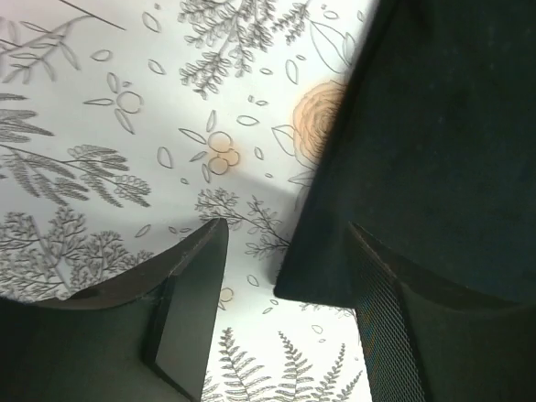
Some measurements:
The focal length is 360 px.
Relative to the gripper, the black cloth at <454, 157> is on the right.
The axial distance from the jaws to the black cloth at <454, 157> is 2 in.
